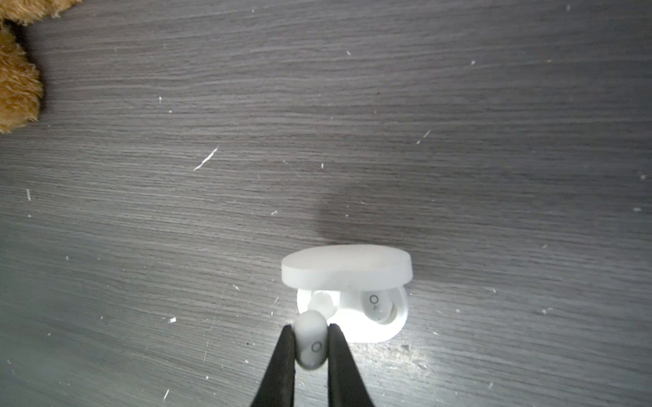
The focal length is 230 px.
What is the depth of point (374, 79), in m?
0.132
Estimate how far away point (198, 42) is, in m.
0.158
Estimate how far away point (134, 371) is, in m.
0.185
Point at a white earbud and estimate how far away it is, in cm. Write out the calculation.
Position in the image: (311, 327)
Edges: (295, 339), (326, 339)
Size in the image = 326 - 295 = 31 px
Physical size ≈ 1.1 cm
Depth = focal length · physical size / size in the image = 230 · 1.1 / 31 = 8.2 cm
